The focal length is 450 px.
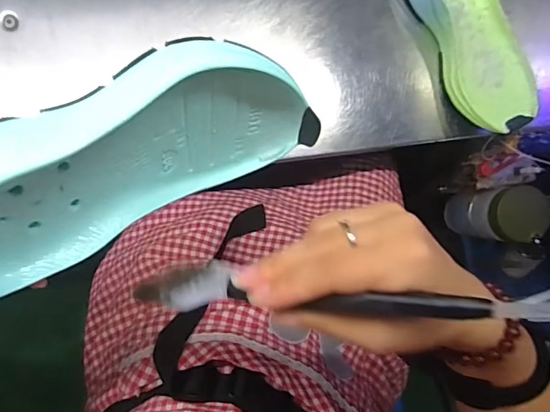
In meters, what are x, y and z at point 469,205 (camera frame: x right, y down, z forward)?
(0.276, 0.002, 0.676)

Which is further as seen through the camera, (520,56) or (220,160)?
(520,56)

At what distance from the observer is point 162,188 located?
0.815ft

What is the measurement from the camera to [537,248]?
3.582 feet

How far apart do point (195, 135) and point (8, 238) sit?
10.8cm

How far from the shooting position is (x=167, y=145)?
0.780 ft

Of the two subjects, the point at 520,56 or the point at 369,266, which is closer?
the point at 369,266

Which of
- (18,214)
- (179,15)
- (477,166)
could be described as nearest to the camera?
(18,214)

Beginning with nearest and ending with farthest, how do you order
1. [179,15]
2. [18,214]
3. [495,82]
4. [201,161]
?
[18,214] → [201,161] → [179,15] → [495,82]

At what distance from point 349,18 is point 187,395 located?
44.1cm

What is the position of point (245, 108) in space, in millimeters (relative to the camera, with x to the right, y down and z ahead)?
(-18, -54, 256)

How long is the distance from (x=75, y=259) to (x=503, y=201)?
0.565 metres

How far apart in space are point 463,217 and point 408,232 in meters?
0.524

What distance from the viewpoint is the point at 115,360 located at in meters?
0.420

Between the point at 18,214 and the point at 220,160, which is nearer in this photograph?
the point at 18,214

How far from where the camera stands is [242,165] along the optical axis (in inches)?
11.15

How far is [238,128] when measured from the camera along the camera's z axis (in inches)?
10.43

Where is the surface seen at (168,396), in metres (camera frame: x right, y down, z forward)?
(-0.088, 0.157, 0.350)

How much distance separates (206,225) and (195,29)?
0.704 ft

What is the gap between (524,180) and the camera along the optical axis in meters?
0.662

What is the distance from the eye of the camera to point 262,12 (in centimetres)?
51.9

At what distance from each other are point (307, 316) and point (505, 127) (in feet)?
1.397

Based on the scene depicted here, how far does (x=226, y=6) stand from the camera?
1.669 ft
